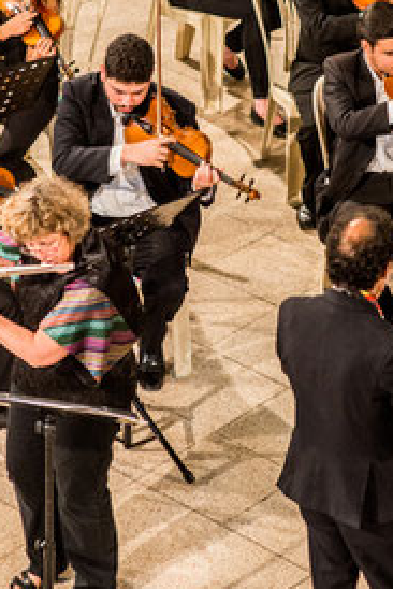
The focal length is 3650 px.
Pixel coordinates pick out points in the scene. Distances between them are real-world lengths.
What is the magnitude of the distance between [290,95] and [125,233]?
3.28 m

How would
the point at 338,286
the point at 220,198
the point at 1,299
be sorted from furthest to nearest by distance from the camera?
the point at 220,198 > the point at 1,299 > the point at 338,286

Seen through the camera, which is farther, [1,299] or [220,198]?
[220,198]

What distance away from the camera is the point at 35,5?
12.6 meters

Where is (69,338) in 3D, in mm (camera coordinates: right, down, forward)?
(-318, 110, 9164)

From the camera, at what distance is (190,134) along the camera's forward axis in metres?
11.3

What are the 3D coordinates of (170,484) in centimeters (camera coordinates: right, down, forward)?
(-8, 57, 1100)

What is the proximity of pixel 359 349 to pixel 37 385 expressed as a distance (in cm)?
109

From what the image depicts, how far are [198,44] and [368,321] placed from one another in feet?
21.7

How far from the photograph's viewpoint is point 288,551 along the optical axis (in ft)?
34.6

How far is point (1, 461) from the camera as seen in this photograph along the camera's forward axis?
36.7ft

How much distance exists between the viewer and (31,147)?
1359cm

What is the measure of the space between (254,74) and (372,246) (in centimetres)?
545

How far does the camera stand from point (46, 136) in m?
14.1

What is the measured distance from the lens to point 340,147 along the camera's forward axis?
38.2 feet

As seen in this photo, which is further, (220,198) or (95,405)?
(220,198)

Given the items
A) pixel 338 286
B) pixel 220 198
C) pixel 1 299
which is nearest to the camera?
pixel 338 286

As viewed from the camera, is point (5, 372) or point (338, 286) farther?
point (5, 372)

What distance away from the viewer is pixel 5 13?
1259 centimetres

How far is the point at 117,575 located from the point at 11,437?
858 mm

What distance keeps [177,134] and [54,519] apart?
181cm

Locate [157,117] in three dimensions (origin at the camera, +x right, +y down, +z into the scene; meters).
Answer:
(-0.12, -0.54, 11.16)

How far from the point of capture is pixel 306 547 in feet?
34.9
